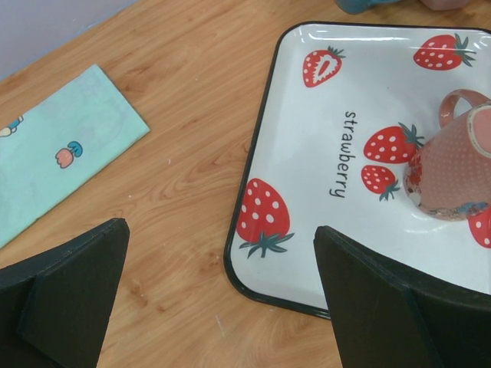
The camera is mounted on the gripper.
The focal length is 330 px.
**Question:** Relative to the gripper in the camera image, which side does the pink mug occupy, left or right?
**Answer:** Right.

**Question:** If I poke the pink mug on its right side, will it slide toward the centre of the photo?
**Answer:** Yes.

